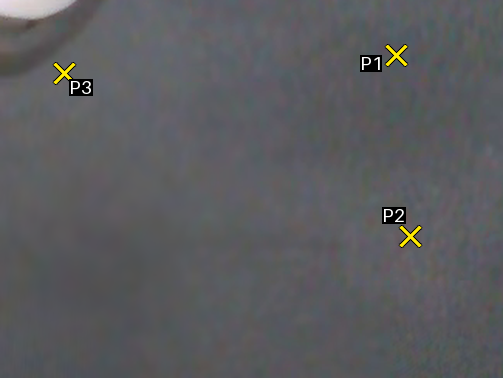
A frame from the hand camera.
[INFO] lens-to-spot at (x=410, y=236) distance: 22.2 centimeters.
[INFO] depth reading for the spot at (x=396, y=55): 25.2 centimeters.
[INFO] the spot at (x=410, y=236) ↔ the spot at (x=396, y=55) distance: 5.5 centimeters.
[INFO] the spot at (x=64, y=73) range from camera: 24.2 centimeters.
